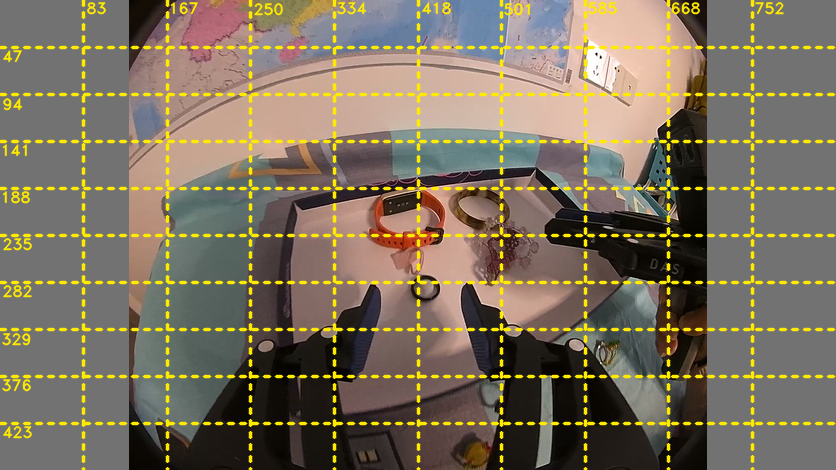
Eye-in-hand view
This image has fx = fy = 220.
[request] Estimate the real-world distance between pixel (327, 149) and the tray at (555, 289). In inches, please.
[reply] 12 inches
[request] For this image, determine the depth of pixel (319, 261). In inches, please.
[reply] 7 inches
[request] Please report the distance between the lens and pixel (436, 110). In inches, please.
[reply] 11 inches
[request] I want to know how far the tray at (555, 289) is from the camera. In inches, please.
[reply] 7 inches
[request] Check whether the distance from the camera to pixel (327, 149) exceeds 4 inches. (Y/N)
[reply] Y
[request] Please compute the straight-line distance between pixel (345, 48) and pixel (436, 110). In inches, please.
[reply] 6 inches
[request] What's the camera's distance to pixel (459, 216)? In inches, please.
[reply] 9 inches
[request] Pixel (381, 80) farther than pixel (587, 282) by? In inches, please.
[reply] 2 inches
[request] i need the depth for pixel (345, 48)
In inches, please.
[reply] 7 inches
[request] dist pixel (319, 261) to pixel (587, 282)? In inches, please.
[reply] 10 inches
